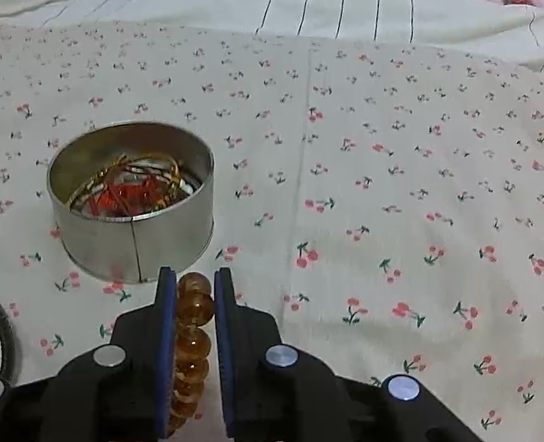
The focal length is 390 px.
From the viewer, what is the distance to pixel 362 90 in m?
0.366

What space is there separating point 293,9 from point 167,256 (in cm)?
46.9

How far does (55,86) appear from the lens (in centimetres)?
33.6

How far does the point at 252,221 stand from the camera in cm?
24.4

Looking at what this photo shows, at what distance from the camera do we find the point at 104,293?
19.8cm

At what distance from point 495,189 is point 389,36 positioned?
13.48 inches

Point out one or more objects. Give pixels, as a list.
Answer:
- amber bead bracelet [193,331]

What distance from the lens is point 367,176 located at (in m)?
0.276

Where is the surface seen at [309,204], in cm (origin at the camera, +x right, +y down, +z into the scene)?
(2.4, -1.0, 25.3)

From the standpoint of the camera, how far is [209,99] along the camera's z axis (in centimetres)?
34.6

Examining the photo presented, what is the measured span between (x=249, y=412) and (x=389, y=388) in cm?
3.0

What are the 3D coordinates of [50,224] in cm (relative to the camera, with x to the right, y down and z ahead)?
(-14.2, 0.5, 22.5)

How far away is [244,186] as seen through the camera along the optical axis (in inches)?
10.52

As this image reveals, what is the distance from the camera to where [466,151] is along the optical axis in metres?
0.300

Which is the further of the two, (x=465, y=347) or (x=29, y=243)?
(x=29, y=243)

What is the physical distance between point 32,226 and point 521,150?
0.406 metres

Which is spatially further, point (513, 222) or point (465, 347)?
point (513, 222)

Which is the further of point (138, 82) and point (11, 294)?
point (138, 82)
